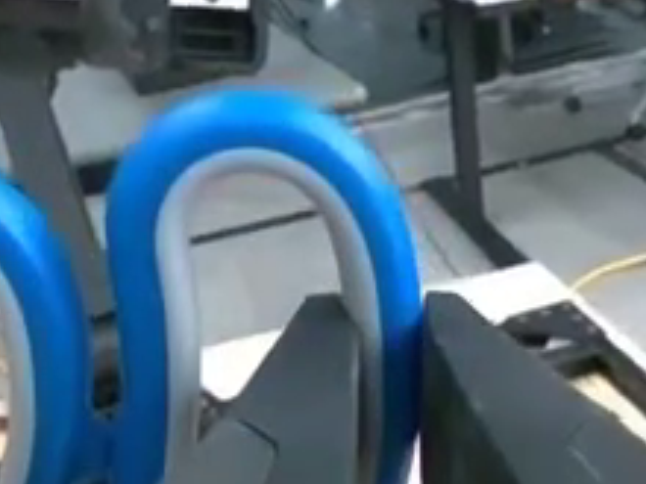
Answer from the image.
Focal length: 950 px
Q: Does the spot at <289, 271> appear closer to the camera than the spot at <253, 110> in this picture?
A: No
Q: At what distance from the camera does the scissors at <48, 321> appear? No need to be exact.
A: Depth: 4 in.
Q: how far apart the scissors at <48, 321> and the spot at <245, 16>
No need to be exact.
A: ~11 in
